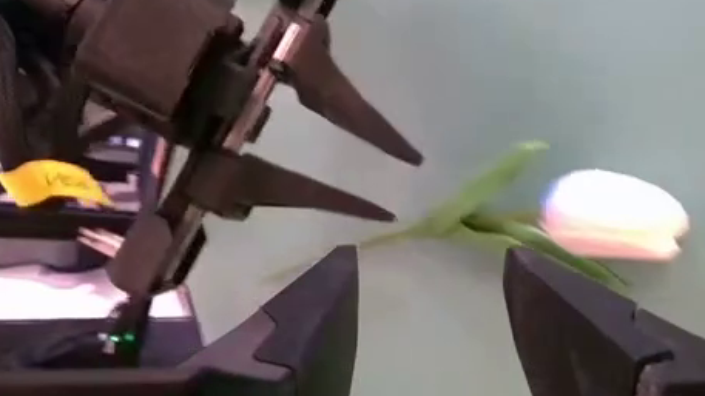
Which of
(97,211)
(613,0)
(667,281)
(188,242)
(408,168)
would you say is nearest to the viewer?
(667,281)

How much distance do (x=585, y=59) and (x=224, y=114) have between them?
0.153 m

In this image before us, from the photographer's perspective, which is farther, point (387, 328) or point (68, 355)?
point (68, 355)

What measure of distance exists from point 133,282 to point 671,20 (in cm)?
23.0

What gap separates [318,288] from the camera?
3.20 inches

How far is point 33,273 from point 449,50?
366.4cm

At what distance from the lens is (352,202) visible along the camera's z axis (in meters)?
0.230

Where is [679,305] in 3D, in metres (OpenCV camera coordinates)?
(0.112, 0.037, 0.163)

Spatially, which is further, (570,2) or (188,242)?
(188,242)

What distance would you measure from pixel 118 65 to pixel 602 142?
0.183m

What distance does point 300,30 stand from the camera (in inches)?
8.43

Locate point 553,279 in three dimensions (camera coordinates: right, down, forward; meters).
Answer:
(0.034, 0.014, 0.084)

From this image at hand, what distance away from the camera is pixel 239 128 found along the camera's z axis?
0.720ft

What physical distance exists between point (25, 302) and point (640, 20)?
3583mm

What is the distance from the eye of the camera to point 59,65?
0.217 m

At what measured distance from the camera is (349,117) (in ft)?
0.742

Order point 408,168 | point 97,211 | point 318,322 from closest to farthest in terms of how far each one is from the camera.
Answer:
point 318,322 → point 408,168 → point 97,211

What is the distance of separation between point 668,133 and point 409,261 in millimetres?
152

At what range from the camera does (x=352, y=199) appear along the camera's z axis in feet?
0.753

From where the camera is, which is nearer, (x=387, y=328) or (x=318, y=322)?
(x=318, y=322)

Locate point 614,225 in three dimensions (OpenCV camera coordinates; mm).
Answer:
(89, 9, 162)

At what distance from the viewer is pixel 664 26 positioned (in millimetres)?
174

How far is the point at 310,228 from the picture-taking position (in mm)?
384
